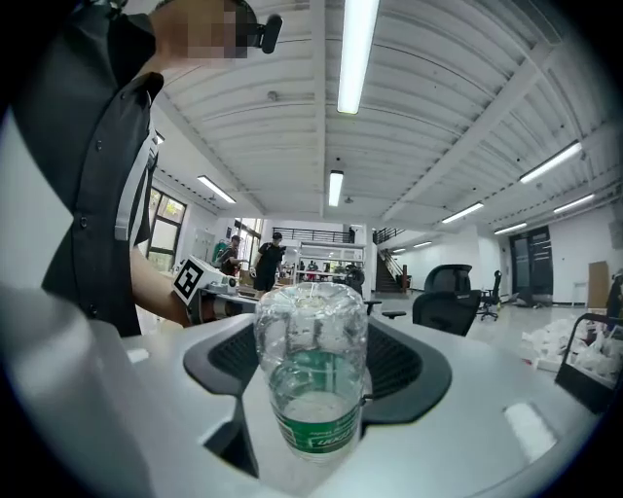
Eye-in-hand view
(1) What is the distance between the camera and the point at (435, 255)?
Solution: 420 cm
(2) Check: the point at (365, 211) nearer than 1000 cm to camera?
Solution: yes
(3) Give me the range from the camera to the point at (428, 185).
Solution: 215 cm
(4) Okay, how far behind the point at (371, 149) does the point at (389, 195) sit?
Solution: 123 cm
(5) What is the true 3D distance from the point at (428, 185) to the point at (365, 211)?
Solution: 207 cm
(6) Could you estimate how far the point at (396, 146) is from the camera?
Solution: 172 cm
